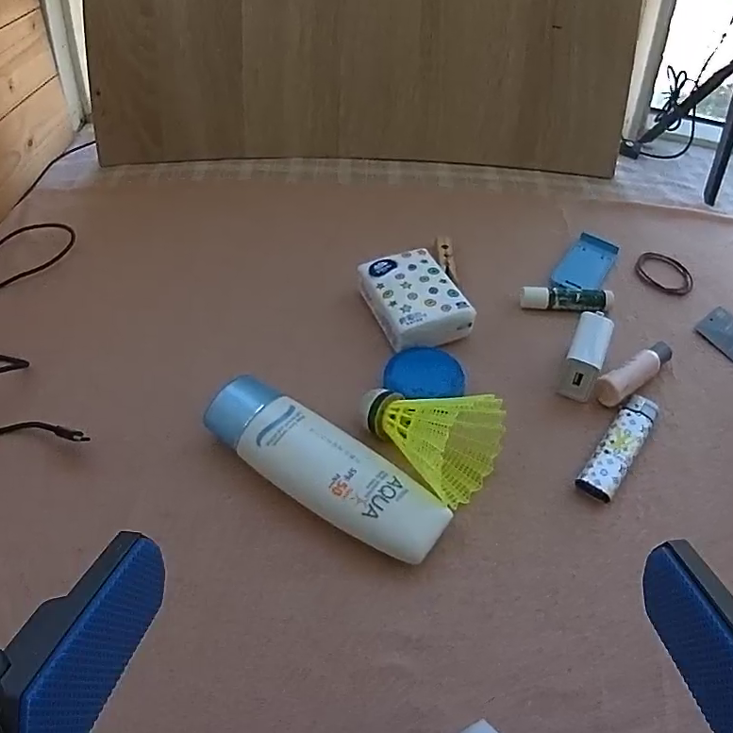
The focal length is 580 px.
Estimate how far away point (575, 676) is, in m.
0.25
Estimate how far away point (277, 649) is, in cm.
25.3
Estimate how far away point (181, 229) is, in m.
0.47
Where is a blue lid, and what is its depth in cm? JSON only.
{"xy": [426, 373], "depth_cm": 35.6}
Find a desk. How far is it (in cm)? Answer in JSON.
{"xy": [233, 630], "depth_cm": 25.7}
